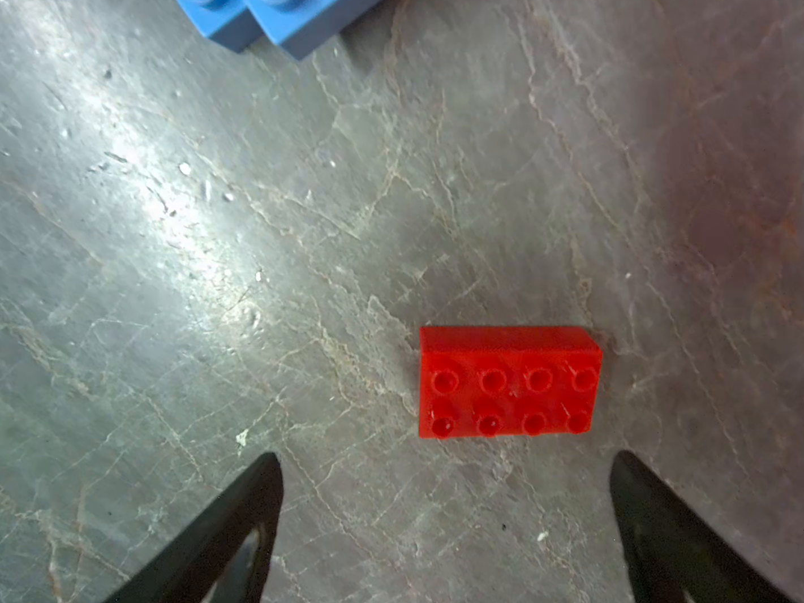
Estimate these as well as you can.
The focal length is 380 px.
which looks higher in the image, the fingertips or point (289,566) the fingertips
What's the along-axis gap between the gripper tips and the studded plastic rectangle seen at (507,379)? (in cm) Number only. 3.5
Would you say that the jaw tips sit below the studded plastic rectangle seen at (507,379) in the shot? yes
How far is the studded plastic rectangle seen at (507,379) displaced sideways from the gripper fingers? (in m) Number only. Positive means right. 0.020
